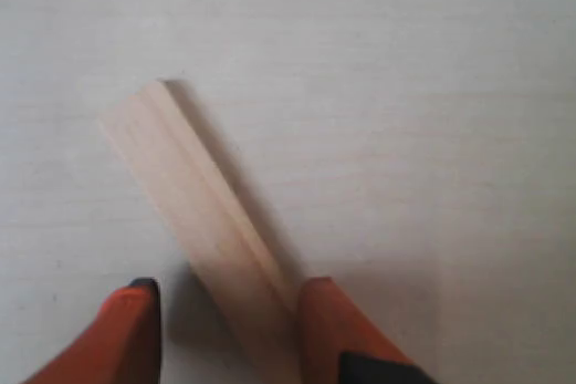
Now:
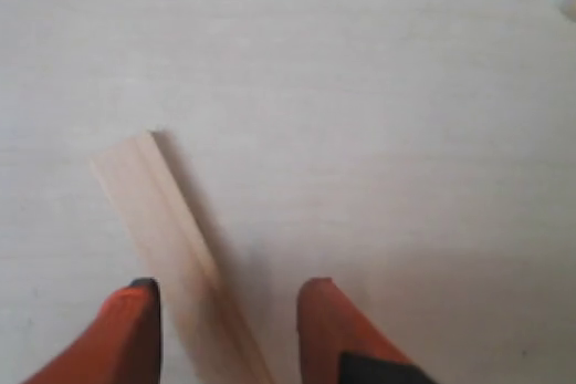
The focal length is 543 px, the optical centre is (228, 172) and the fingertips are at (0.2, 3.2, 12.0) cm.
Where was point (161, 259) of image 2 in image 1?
[192, 224]
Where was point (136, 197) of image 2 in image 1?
[158, 156]
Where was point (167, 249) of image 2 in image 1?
[197, 213]
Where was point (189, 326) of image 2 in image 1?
[228, 295]
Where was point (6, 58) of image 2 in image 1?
out of view
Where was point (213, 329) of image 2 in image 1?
[256, 301]
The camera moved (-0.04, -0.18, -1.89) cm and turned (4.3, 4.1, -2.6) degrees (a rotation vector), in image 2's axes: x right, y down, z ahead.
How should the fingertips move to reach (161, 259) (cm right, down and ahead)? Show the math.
Match in image 1: (192, 224)
Lens distortion: small
Corrected for the turn = (192, 224) rotated by (-4.3, -4.1, 2.6) degrees = (149, 263)
Disparity in x = 149 - 161 = -12 px
Pixels from centre = 149 - 228 = -79 px
Depth = (focal length · move right - pixels from centre · move ahead) / disparity = (543 · (-0.04) - (-79) · (-1.89)) / (-12) = (-21.72 - 149.31) / (-12) = -171.03 / (-12) = 14.3 cm
Right of the camera = (x - centre x) · depth / focal length = (161 - 228) · 14.3 / 543 = -1.8 cm
Down from the camera = (y - centre y) · depth / focal length = (259 - 172) · 14.3 / 543 = 2.3 cm
Offset = (right, down, depth) - fingertips = (-1.8, 2.3, 14.3) - (0.2, 3.2, 12.0) = (-2.0, -0.9, 2.3) cm
If I closed now, would that point be between the fingertips? no
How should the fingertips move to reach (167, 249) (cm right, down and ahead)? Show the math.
Match in image 1: (197, 213)
Lens distortion: small, but the point shifts too little to triangulate reliably
Depth ≈ 14.3 cm
Right of the camera = (x - centre x) · depth / focal length = (167 - 228) · 14.3 / 543 = -1.6 cm
Down from the camera = (y - centre y) · depth / focal length = (249 - 172) · 14.3 / 543 = 2.0 cm
Offset = (right, down, depth) - fingertips = (-1.6, 2.0, 14.3) - (0.2, 3.2, 12.0) = (-1.8, -1.2, 2.3) cm
If I closed now, would that point be between the fingertips? no
